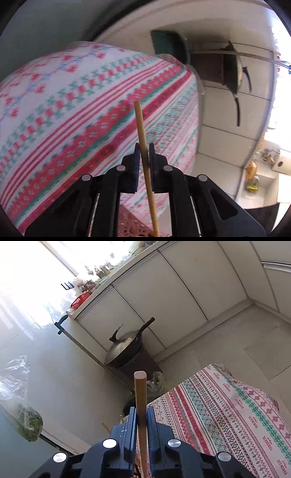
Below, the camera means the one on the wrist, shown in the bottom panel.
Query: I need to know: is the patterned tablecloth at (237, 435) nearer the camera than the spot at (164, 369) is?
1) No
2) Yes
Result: 2
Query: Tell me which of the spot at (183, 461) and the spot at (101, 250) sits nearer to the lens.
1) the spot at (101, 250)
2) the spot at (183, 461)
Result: 2
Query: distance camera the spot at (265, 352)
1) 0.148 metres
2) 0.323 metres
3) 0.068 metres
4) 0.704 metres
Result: 4
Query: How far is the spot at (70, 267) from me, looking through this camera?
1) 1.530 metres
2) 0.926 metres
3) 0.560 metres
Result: 1
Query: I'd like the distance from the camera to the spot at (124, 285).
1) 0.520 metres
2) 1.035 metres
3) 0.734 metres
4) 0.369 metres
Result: 2
